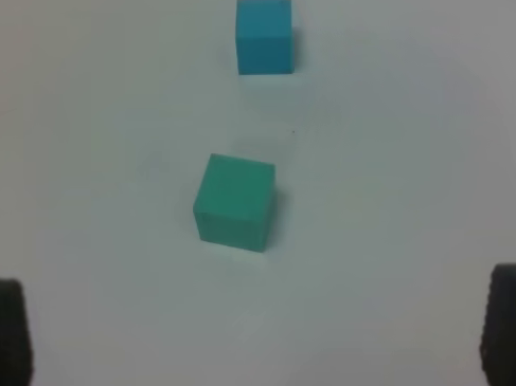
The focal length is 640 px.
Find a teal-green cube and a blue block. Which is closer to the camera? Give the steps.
Teal-green cube: pixel (234, 203), depth ~ 36.4 cm
Blue block: pixel (263, 18), depth ~ 45.9 cm
Comparison: 36.4 < 45.9
Closer: teal-green cube
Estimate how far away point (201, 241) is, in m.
0.40
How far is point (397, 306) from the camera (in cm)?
36.8
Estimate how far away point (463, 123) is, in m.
0.45
